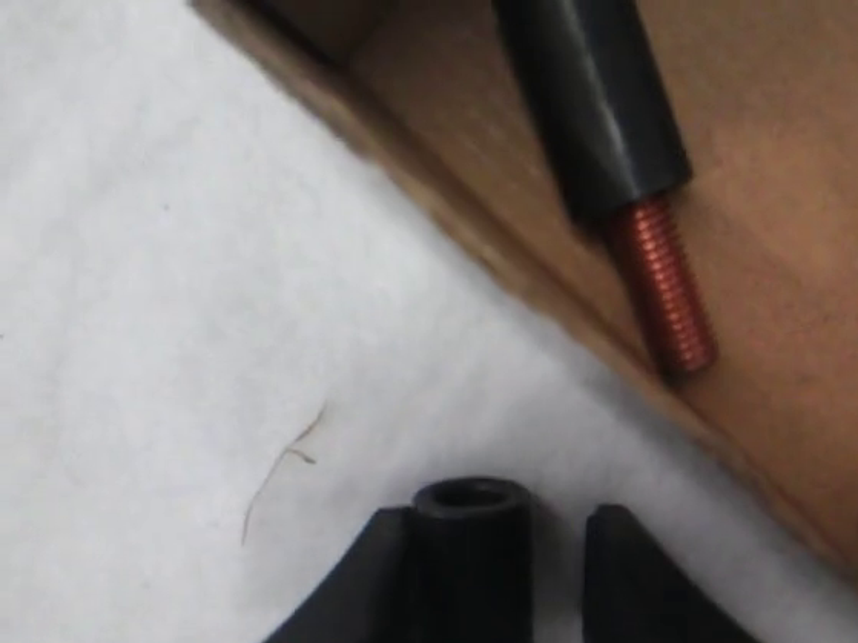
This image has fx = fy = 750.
1. How long is the copper-coloured bolt near (642, 238) physically in mm? No need to be exact.
26 millimeters
